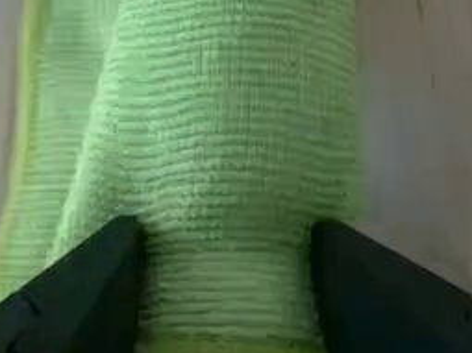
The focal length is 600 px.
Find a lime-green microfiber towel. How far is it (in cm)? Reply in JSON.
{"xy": [187, 122], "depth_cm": 10.4}
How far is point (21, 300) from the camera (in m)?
0.073
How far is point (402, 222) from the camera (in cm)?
10.3
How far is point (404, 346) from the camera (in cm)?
7.3
